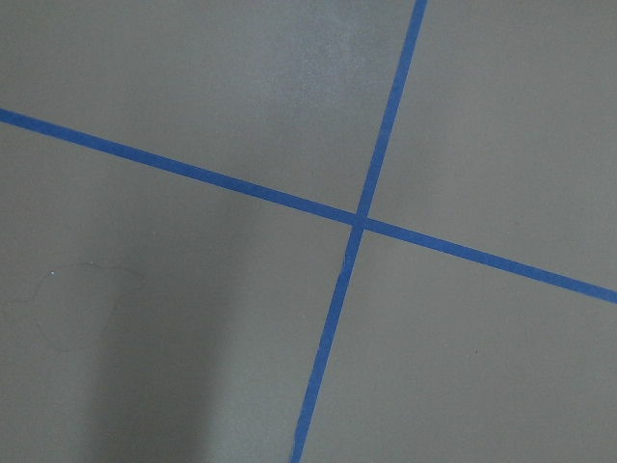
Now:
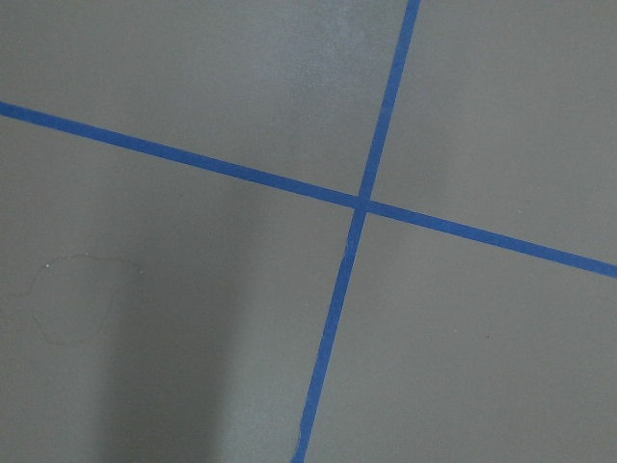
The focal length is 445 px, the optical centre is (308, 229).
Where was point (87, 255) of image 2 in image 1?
[91, 263]
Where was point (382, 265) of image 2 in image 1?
[377, 281]
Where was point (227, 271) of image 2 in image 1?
[227, 282]
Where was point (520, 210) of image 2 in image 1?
[509, 231]
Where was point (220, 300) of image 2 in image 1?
[220, 311]
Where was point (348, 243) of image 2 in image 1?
[345, 258]
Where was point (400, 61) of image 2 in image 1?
[399, 86]
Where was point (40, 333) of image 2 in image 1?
[41, 339]
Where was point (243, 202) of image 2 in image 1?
[245, 216]
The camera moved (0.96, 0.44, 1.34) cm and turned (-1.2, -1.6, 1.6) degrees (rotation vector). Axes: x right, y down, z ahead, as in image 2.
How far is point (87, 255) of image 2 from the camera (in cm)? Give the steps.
Same point in image 1: (91, 263)
Lens distortion: small
Without the rotation = (91, 263) rotated by (1.2, 1.6, -1.6) degrees = (107, 259)
Parallax in x = 107 - 87 = 20 px
Pixels from centre = 107 - 308 = -201 px
Depth = (focal length * move right - pixels from centre * move ahead) / parallax = (445 * 0.96 - (-201) * 1.34) / 20 = (427.2 - (-269.34)) / 20 = 696.54 / 20 = 34.8 cm
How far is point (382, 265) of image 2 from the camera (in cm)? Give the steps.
Same point in image 1: (377, 281)
Lens distortion: small
Without the rotation = (377, 281) rotated by (1.2, 1.6, -1.6) degrees = (391, 270)
Parallax in x = 391 - 382 = 9 px, too small to triangulate
Depth: about 35.9 cm
